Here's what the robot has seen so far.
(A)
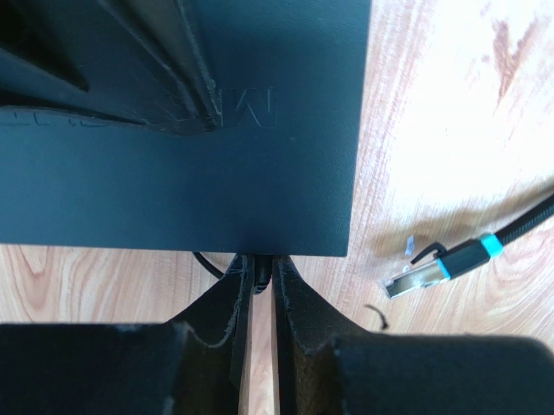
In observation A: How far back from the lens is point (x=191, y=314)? 82 mm
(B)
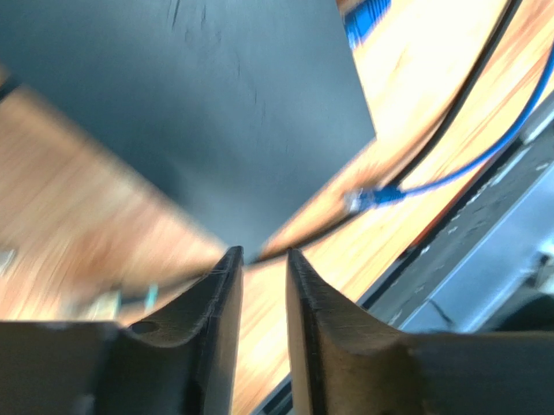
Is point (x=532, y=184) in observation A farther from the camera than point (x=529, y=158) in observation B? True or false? False
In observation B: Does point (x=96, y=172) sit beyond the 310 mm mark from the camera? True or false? False
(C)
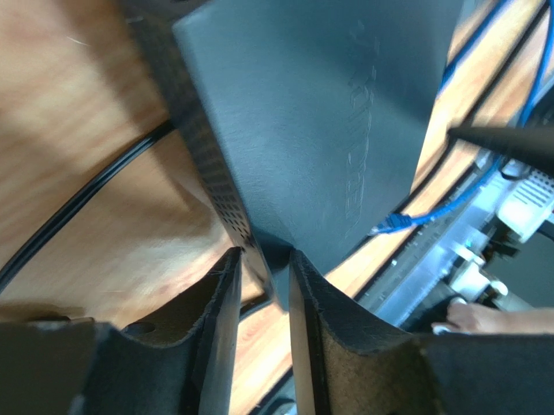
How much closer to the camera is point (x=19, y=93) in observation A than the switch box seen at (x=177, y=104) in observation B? 52 mm
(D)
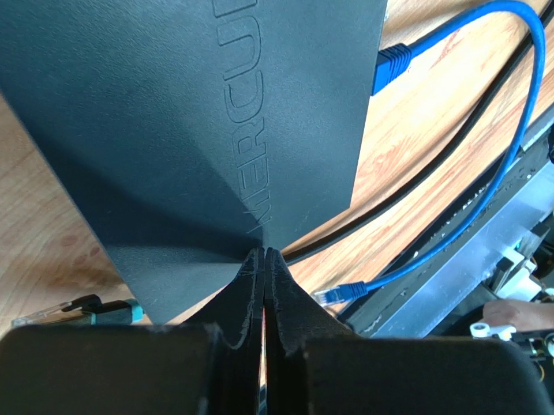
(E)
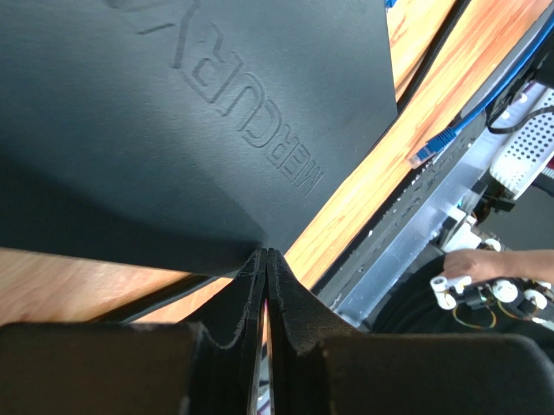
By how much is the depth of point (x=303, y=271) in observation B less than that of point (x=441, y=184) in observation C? 265 mm
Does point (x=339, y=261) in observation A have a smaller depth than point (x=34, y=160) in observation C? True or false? False
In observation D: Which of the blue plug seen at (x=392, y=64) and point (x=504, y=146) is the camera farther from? Point (x=504, y=146)
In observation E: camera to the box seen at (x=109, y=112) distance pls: 65 mm
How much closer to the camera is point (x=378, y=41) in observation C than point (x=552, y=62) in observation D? 191 mm
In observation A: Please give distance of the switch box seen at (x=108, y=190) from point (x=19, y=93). 48 mm
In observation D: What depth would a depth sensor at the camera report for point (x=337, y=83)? 115 mm
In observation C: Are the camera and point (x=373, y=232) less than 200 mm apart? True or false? False
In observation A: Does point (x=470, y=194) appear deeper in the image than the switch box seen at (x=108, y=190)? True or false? True
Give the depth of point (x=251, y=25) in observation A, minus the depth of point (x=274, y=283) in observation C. -52 mm
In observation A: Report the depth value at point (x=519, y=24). 118 mm
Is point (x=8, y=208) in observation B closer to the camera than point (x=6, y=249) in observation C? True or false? False
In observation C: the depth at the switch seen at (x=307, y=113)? 104 mm
